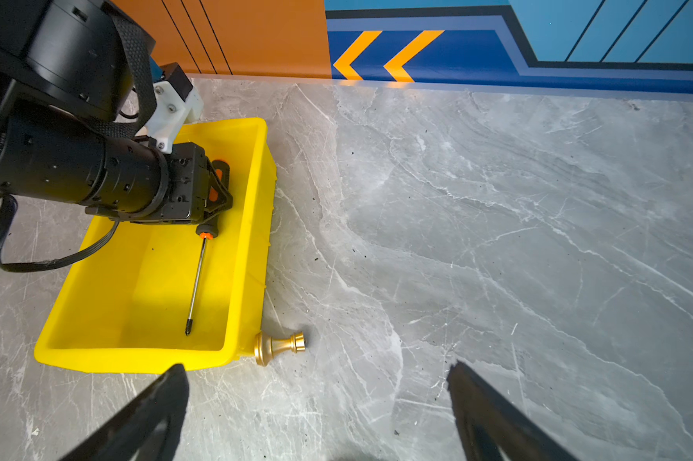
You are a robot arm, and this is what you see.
(1) Test item: indicate whether the yellow bin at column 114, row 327 is located left or right of the gripper.
Solution: left
(2) Test item: indicate whether the brass knob is located left or right of the gripper.
Solution: left
(3) Robot, how far forward along the gripper's axis is the brass knob from your fingertips?
Solution: 10.9 cm
(4) how much further does the gripper need to advance to be level with the yellow bin
Solution: 14.9 cm
